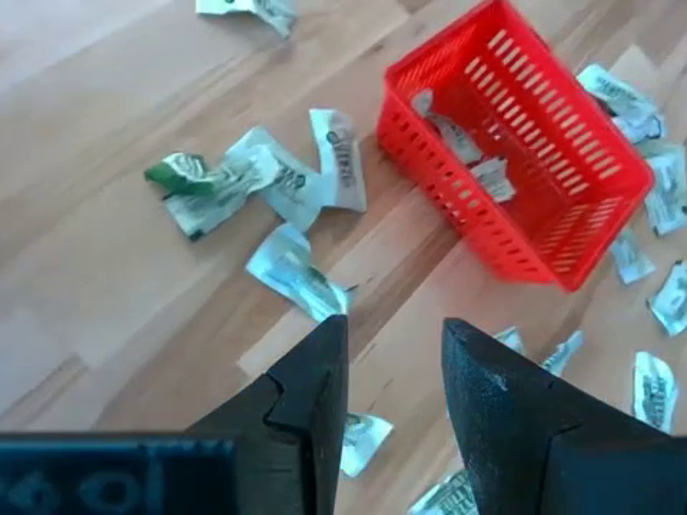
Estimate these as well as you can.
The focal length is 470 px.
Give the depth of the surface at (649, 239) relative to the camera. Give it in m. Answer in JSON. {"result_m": 0.344}
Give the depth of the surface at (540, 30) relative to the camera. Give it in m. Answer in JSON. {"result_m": 0.368}
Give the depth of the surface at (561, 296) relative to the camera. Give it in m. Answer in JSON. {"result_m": 0.305}
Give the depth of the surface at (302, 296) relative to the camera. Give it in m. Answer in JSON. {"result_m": 0.249}
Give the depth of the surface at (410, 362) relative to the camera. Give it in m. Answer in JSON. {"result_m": 0.262}
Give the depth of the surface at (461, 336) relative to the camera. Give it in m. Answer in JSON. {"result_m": 0.095}
